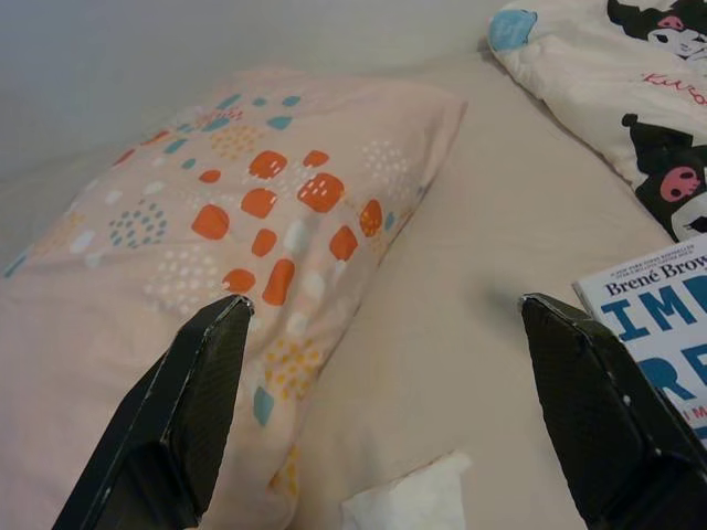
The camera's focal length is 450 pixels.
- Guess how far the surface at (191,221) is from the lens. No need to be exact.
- 0.36m
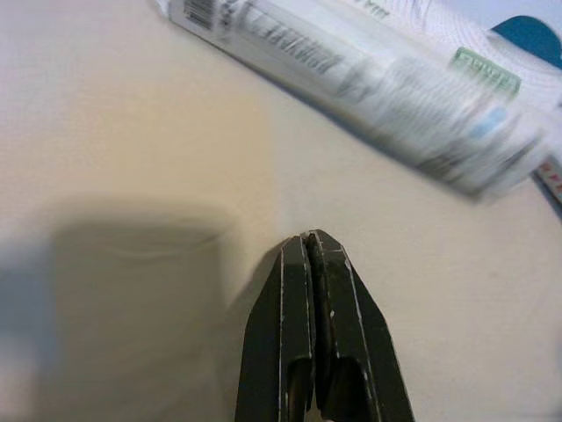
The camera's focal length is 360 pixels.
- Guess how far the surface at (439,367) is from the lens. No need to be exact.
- 0.11m
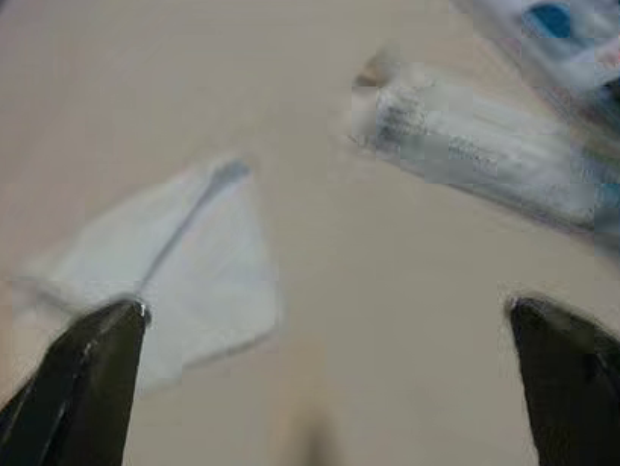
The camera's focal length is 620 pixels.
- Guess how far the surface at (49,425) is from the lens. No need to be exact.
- 0.07m
